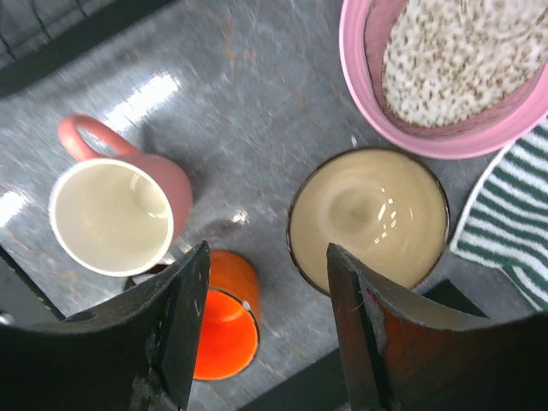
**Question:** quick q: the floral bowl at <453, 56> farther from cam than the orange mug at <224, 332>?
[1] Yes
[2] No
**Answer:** [2]

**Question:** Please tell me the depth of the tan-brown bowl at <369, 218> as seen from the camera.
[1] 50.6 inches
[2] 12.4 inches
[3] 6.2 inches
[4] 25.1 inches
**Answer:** [2]

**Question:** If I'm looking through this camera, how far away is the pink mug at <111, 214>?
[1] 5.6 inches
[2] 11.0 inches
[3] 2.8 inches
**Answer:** [2]

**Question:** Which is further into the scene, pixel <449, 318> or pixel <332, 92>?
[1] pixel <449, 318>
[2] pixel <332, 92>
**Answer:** [2]

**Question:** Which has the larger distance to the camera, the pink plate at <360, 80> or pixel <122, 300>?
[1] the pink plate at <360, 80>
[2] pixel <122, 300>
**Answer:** [1]

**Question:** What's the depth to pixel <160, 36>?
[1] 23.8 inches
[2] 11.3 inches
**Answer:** [2]

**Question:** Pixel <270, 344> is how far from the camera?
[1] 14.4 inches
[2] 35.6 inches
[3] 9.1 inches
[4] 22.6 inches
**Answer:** [1]

